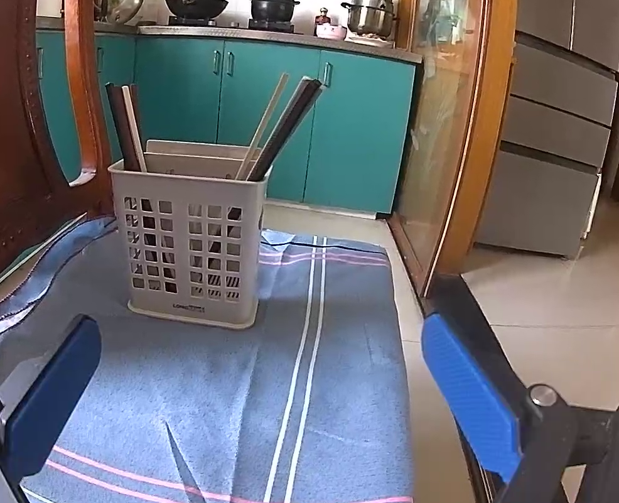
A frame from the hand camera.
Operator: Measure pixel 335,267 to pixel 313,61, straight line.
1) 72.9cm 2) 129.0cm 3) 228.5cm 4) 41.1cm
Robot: 2
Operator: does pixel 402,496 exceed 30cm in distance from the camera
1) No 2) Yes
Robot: 1
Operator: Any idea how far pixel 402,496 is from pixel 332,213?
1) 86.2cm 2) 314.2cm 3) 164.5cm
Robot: 3
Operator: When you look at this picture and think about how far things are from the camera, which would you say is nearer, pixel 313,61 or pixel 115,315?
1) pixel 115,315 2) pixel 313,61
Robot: 1
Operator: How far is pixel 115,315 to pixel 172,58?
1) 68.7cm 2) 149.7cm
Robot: 2
